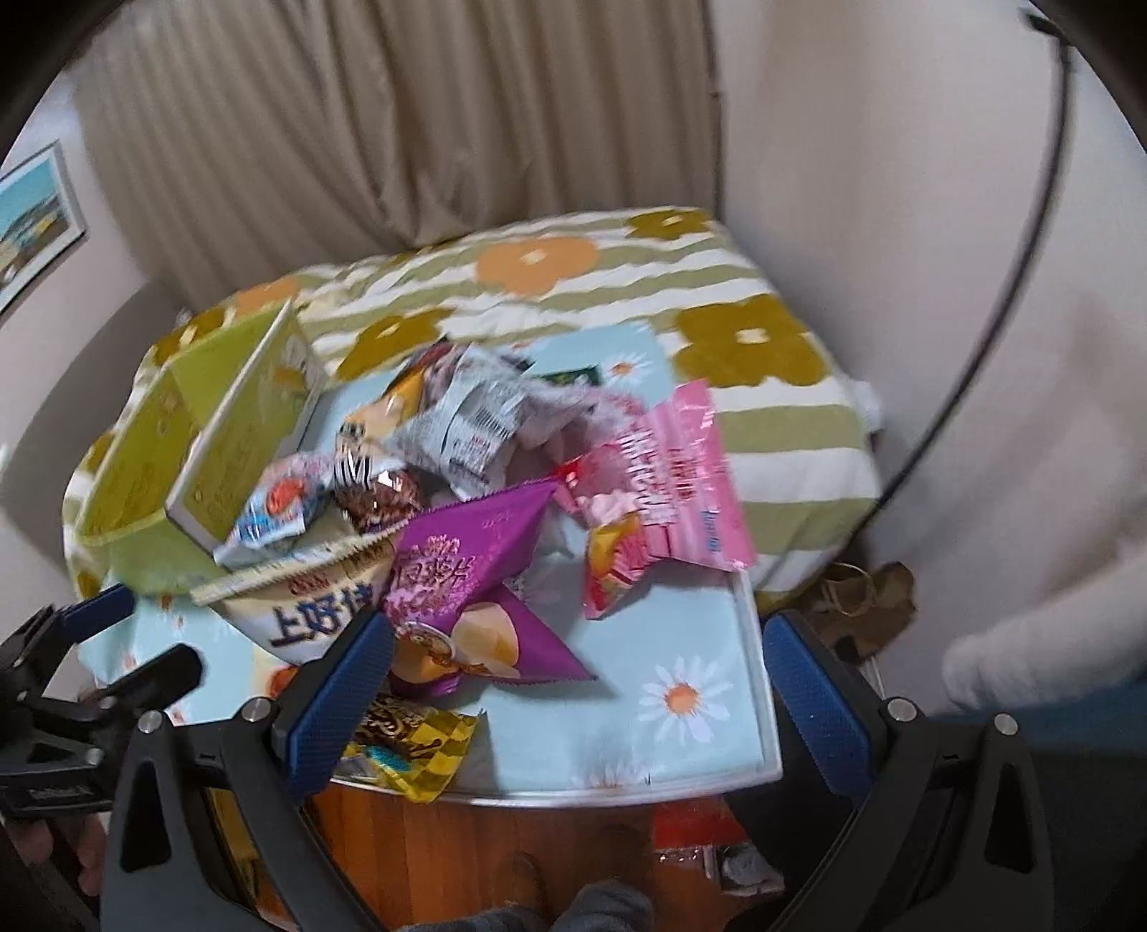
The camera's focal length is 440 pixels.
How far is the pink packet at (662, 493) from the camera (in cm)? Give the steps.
Real size ≈ 9.3 cm
Endpoints: (582, 517), (728, 475)
Size in the image = √((728 − 582)² + (517 − 475)²) = 152 px
Depth = focal length × real size ÷ size in the image = 440 × 9.3 ÷ 152 = 26.9 cm
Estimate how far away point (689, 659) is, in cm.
23.8
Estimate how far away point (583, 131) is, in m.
1.055
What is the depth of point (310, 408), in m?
0.439
